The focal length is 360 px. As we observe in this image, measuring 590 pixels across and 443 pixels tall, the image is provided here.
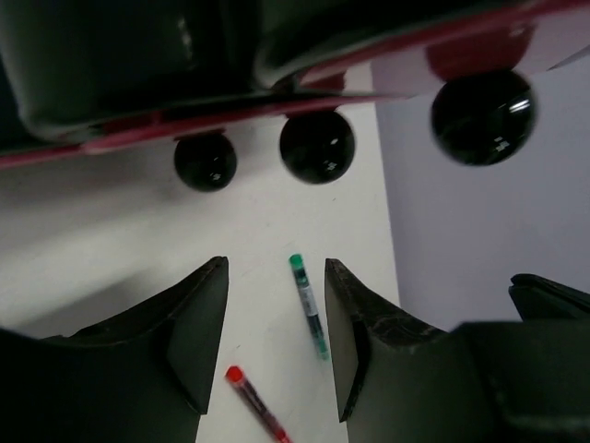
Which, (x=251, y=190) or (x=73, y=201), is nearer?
(x=73, y=201)

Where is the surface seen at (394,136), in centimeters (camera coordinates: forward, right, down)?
(56.5, 16.6, -13.9)

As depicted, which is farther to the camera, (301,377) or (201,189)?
(301,377)

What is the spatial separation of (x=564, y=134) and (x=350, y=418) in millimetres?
534

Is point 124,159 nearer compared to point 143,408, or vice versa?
point 143,408

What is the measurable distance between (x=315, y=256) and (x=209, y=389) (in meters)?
0.234

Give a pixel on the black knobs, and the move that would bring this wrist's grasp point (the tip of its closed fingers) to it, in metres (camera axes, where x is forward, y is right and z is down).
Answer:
(315,147), offset (-0.015, 0.016, -0.045)

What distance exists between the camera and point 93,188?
0.161 metres

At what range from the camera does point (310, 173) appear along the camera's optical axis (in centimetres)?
13.9

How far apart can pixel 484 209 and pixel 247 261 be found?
1.420 ft

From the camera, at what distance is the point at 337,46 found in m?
0.047

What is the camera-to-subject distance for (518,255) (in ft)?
1.763

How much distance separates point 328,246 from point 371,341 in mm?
306

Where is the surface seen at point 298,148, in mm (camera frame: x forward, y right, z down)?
(135, 4, -29)

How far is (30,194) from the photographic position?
0.139 metres

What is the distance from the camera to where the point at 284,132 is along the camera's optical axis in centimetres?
13.9

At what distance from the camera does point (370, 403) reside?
6.8cm

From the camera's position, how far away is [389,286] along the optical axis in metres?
0.557
